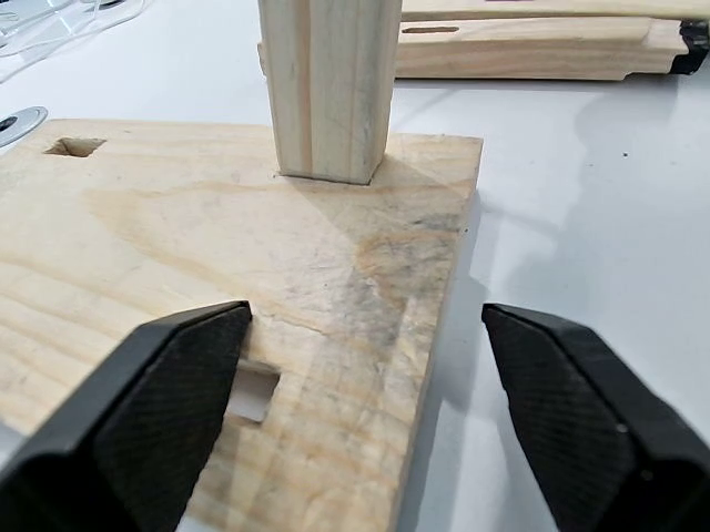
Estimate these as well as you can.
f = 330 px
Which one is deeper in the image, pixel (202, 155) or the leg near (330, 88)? I think pixel (202, 155).
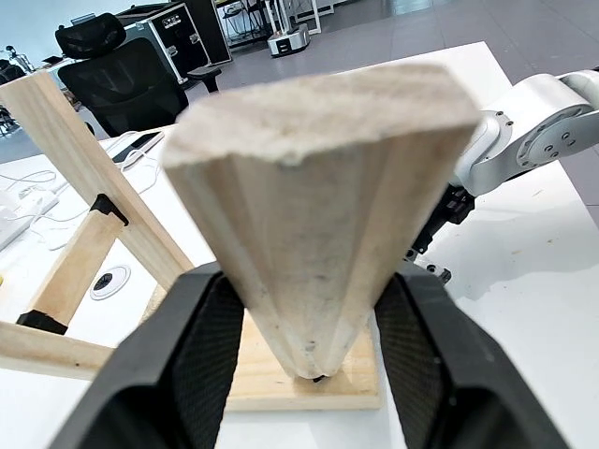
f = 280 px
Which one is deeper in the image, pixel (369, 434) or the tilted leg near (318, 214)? I think pixel (369, 434).
